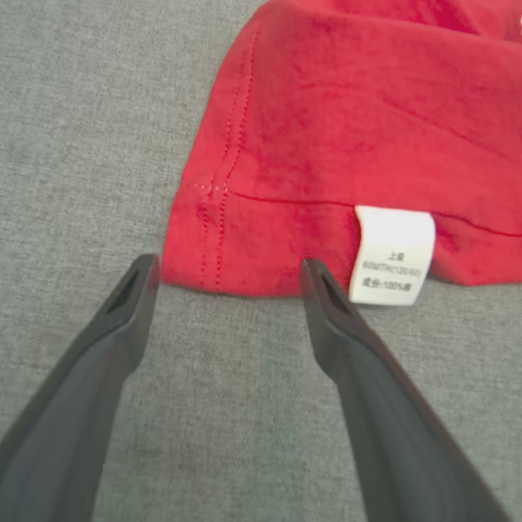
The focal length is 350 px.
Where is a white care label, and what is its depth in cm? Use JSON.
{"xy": [397, 230], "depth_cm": 10.3}
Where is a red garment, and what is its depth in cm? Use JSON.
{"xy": [481, 111], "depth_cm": 12.2}
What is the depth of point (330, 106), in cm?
11.1
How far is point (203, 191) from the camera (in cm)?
11.3
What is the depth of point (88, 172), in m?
0.120
